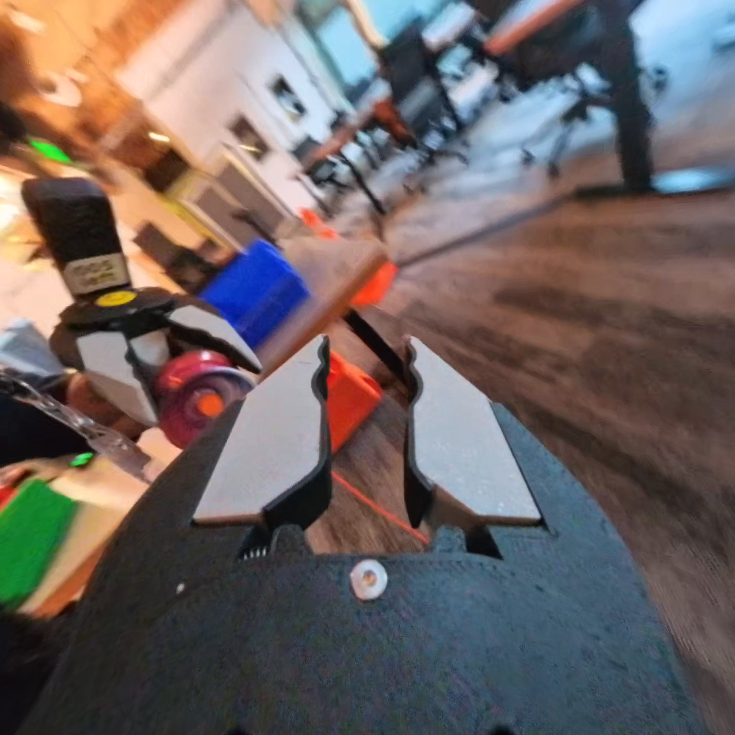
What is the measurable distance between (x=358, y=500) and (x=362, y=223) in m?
3.135

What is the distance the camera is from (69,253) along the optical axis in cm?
22.0

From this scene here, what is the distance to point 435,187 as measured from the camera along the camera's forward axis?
8.970 ft

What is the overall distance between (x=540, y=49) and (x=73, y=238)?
2006 mm

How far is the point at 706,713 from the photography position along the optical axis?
1.665 ft

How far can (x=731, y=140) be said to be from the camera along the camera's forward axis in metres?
1.130

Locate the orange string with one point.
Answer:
(394,520)

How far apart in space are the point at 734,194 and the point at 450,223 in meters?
1.361

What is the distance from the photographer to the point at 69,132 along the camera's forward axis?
463.5 cm

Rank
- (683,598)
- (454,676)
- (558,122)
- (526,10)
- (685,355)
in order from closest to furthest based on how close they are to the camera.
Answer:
(454,676)
(683,598)
(685,355)
(526,10)
(558,122)

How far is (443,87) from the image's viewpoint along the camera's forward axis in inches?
96.83

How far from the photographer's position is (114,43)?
4519 mm

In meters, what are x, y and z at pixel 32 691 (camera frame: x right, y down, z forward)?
(-0.266, 0.258, 0.245)

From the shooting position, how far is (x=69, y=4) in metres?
3.481

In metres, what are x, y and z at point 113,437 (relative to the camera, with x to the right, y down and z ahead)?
(-0.212, 0.059, 0.257)

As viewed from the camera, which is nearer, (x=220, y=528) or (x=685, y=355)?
(x=220, y=528)

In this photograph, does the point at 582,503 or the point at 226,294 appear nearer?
the point at 582,503

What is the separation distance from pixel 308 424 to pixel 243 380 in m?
0.121
